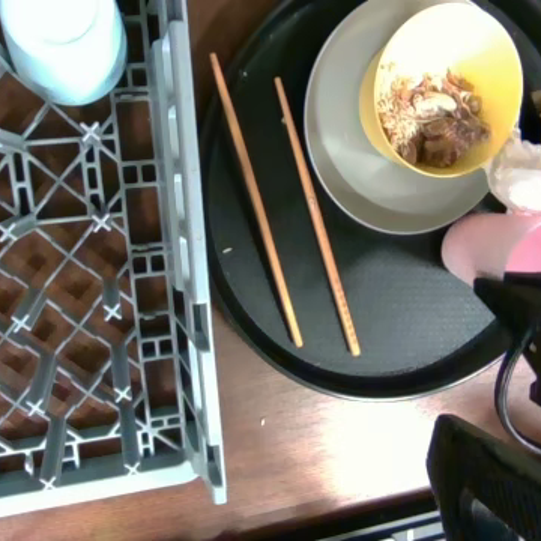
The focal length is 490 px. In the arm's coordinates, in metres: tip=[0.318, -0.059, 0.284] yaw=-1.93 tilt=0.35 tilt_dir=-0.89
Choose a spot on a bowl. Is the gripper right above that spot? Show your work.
Bowl: pixel (451, 38)
Spot straight below the gripper: (132, 257)
Error right in the picture ≈ 0.240 m
Error up in the picture ≈ 0.168 m
Picture right, in the arm's axes = (cos(yaw), sin(yaw)) = (cos(-1.93), sin(-1.93)) = (-0.352, -0.936)
Picture up, in the arm's axes = (-sin(yaw), cos(yaw)) = (0.936, -0.352)
Move = error right × picture right + error up × picture up = 0.240 × (-0.352, -0.936) + 0.168 × (0.936, -0.352) = (0.073, -0.284) m
Goal = tip + move = (0.318, -0.059) + (0.073, -0.284) = (0.391, -0.343) m
Distance to move = √(0.073² + (-0.284)²) = 0.293 m
Lined up (within 0.02 m)? 0.293 ≥ 0.02, so no
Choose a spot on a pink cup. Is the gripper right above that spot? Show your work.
Pink cup: pixel (495, 242)
Spot straight below the gripper: (132, 257)
Error right in the picture ≈ 0.267 m
Error up in the picture ≈ 0.015 m
Picture right, in the arm's axes = (cos(yaw), sin(yaw)) = (cos(-1.93), sin(-1.93)) = (-0.352, -0.936)
Picture up, in the arm's axes = (-sin(yaw), cos(yaw)) = (0.936, -0.352)
Move = error right × picture right + error up × picture up = 0.267 × (-0.352, -0.936) + 0.015 × (0.936, -0.352) = (-0.080, -0.255) m
Goal = tip + move = (0.318, -0.059) + (-0.080, -0.255) = (0.238, -0.314) m
Distance to move = √((-0.080)² + (-0.255)²) = 0.267 m
Lined up (within 0.02 m)? 0.267 ≥ 0.02, so no
